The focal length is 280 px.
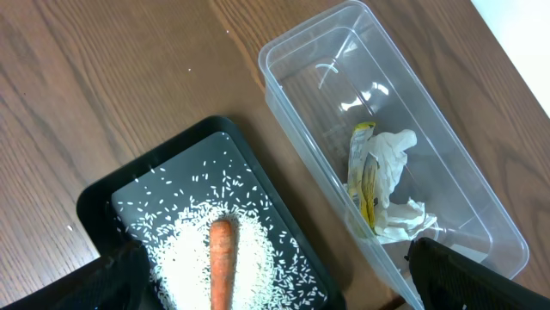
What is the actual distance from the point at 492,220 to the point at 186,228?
0.339 metres

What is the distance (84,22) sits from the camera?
34.8 cm

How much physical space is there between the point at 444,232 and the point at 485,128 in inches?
6.53

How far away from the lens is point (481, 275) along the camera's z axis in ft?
0.213

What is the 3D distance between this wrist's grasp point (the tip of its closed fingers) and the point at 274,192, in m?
0.240

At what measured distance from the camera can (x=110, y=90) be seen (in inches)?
13.43

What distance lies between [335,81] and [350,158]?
4.55 inches

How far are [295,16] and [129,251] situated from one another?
0.377 metres

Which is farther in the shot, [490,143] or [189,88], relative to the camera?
[490,143]

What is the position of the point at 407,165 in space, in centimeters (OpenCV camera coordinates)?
(17.1, 1.3, 36.4)

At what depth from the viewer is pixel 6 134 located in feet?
1.054

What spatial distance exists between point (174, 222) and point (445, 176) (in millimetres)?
319

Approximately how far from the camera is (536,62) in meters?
0.392

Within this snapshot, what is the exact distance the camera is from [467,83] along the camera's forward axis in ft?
1.332

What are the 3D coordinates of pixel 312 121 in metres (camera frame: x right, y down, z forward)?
(0.047, -0.044, 0.366)

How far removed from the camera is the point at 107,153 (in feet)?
1.088

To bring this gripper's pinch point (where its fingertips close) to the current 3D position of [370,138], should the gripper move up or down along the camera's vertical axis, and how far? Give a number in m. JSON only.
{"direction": "up", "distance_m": 0.054}

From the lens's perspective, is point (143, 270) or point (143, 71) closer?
point (143, 270)

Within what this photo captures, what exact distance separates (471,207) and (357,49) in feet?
0.728

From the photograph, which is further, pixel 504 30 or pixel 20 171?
pixel 504 30

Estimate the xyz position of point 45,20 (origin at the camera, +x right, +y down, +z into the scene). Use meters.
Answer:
(-0.287, -0.168, 0.343)

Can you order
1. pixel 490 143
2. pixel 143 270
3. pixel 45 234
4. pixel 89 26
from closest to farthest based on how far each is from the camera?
1. pixel 143 270
2. pixel 45 234
3. pixel 89 26
4. pixel 490 143

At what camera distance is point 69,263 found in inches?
12.28

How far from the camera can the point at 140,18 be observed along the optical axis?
1.171 feet

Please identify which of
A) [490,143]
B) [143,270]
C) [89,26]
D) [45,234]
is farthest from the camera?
[490,143]

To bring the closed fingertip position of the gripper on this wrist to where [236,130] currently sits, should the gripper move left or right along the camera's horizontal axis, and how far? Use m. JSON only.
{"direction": "left", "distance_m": 0.045}

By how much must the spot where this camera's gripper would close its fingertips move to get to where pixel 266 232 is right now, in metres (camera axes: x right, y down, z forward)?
(-0.011, 0.060, 0.244)
